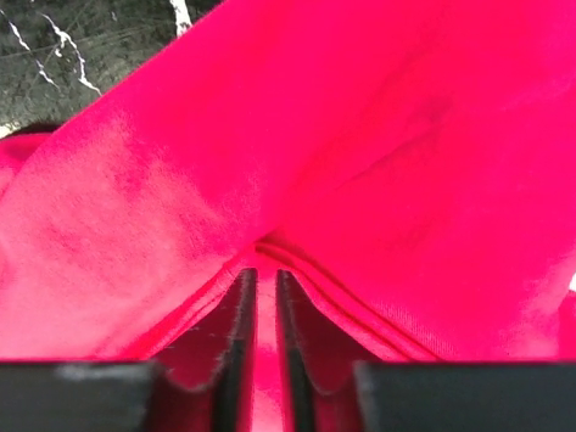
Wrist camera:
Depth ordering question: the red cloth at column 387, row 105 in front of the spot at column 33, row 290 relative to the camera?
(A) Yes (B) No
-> (A)
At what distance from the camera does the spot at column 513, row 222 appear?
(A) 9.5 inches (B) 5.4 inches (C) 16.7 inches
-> (B)
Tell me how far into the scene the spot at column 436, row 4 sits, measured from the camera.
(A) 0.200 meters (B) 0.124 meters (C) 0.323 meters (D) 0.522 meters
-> (B)
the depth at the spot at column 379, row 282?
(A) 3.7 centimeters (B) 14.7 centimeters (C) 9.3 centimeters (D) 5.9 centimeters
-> (B)
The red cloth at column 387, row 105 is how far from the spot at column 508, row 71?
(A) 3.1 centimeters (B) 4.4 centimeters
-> (A)
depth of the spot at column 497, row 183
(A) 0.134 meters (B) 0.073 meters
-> (A)
